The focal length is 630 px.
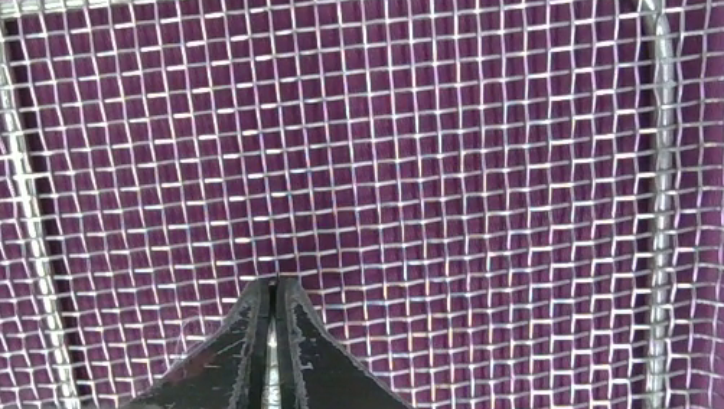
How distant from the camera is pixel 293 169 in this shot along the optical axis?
14.5 centimetres

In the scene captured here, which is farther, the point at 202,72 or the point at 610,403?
the point at 610,403

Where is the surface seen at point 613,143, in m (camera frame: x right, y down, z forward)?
(0.058, -0.014, 0.151)

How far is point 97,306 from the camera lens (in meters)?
0.15

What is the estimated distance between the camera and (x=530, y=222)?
0.506 ft

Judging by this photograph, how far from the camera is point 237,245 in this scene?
0.15 m

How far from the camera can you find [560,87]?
5.89 inches

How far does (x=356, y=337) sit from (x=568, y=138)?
0.07 metres

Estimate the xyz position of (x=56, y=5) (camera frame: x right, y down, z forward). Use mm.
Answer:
(-68, -44, 131)

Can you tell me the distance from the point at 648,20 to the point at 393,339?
0.09 m

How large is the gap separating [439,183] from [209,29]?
0.209 feet

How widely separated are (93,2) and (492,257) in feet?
0.36

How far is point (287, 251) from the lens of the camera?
0.496 ft

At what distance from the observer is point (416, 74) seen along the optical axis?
5.68 inches

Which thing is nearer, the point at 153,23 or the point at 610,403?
the point at 153,23

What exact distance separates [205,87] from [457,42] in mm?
58

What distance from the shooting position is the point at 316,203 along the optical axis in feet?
0.49

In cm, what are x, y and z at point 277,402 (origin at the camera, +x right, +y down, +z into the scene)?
(-1.5, 3.5, 11.0)

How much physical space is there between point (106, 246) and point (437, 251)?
0.265 feet

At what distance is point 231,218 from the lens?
14.8cm

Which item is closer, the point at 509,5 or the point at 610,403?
the point at 509,5
